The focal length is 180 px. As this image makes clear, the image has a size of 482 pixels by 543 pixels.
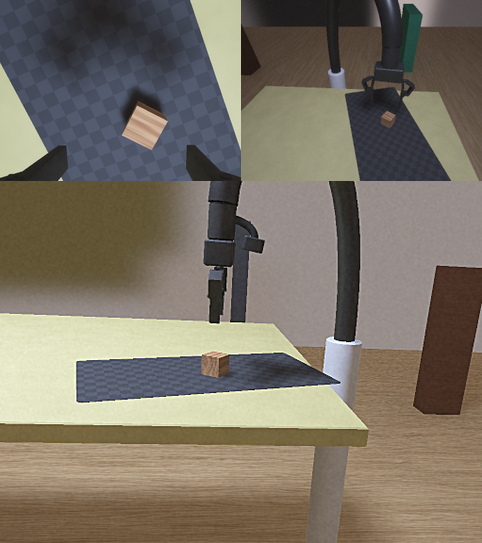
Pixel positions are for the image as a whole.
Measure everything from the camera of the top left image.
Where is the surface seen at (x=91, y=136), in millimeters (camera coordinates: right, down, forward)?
(-38, 62, 234)

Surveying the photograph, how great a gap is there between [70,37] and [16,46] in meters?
0.068

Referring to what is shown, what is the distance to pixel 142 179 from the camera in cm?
23.0

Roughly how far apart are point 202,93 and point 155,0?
0.123 m

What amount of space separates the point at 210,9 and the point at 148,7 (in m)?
0.072

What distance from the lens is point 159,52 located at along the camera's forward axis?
21.5 cm

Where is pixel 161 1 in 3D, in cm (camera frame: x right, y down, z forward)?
(4.8, -10.1, 21.1)

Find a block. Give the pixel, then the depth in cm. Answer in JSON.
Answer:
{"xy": [144, 125], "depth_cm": 18.6}

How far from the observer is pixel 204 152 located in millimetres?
217

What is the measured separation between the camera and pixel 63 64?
231 millimetres

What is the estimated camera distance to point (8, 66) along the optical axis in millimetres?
240

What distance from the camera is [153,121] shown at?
0.607 ft

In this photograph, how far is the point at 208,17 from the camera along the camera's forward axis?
20.6 cm

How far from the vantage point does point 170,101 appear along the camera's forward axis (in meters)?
0.218
